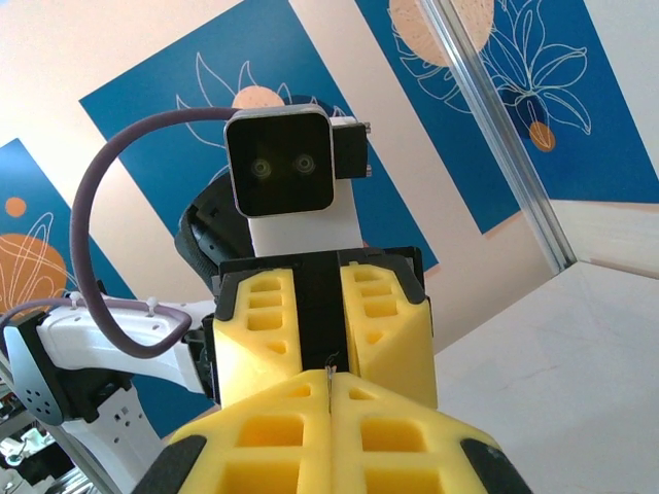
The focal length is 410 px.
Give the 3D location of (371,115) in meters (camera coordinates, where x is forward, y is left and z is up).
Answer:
(0.778, -0.084, 0.253)

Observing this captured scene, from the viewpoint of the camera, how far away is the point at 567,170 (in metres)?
0.708

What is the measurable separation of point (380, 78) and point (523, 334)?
53.4 centimetres

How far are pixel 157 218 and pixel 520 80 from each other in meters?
0.693

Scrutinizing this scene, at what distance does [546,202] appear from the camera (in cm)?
81.3

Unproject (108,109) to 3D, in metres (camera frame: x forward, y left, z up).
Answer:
(0.718, 0.391, 0.246)

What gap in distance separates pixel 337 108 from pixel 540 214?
46.4cm

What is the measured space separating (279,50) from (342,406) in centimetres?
77.9

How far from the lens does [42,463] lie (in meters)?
1.175

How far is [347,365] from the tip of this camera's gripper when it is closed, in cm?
8.4

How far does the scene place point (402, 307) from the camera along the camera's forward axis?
0.123 meters

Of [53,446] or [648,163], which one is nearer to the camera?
[648,163]

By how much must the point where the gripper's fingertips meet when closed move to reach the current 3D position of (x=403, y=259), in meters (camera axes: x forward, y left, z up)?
(0.063, -0.028, 0.029)

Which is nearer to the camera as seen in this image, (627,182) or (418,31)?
(627,182)

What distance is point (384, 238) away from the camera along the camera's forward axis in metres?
0.811

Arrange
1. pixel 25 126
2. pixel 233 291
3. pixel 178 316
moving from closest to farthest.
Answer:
pixel 233 291
pixel 178 316
pixel 25 126

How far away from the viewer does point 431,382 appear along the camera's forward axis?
0.117 m

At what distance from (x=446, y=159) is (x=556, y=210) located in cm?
24.4

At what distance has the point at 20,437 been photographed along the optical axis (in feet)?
3.631

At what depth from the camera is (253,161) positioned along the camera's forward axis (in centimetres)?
16.6

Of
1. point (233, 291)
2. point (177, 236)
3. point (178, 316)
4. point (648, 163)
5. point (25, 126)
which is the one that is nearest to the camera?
point (233, 291)

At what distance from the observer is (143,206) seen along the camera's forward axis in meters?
0.747

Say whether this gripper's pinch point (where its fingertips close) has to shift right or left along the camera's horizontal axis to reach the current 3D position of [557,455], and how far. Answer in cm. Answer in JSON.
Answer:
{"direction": "right", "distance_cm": 26.7}

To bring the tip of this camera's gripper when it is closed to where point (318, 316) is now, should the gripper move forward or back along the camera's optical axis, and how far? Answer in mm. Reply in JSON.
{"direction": "forward", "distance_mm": 79}

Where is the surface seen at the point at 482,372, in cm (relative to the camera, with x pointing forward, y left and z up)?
(66.5, -25.6, -20.7)

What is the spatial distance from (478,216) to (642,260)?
0.926 ft

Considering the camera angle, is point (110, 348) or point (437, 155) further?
point (437, 155)
